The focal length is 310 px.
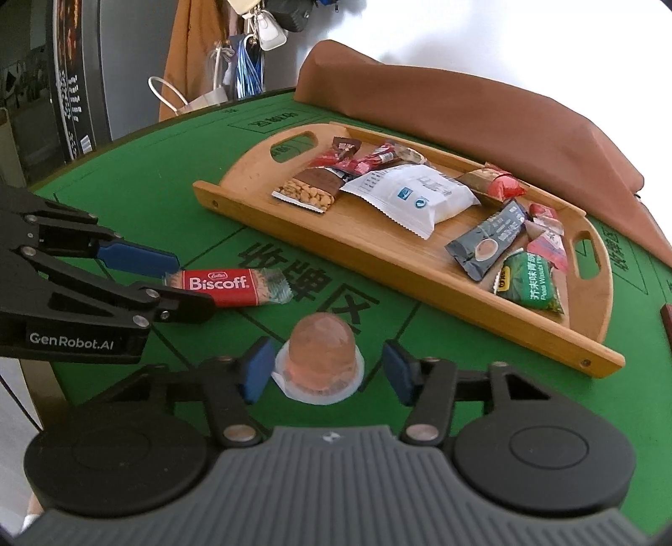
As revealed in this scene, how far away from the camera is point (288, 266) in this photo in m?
0.233

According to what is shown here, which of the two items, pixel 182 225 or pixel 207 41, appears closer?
pixel 182 225

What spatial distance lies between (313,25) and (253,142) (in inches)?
36.48

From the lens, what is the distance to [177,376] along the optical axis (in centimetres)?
7.9

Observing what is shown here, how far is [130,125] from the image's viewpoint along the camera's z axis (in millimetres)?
1027

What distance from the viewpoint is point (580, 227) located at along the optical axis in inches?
10.38

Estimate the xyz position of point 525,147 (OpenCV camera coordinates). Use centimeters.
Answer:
(32.3, -20.0, 42.4)

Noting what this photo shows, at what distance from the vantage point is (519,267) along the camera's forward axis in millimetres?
203

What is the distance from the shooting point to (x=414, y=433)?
0.188ft

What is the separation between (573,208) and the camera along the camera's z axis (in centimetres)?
30.6

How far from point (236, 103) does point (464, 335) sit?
685 mm

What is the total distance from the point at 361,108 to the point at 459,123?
0.610 ft

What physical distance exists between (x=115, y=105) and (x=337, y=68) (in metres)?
1.025

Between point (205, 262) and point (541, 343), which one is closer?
point (541, 343)

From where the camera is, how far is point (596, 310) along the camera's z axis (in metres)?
0.174

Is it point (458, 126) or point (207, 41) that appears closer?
point (458, 126)

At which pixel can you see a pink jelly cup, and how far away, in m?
(322, 356), 0.138 m

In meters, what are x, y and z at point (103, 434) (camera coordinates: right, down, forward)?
(-0.048, 0.035, 0.046)
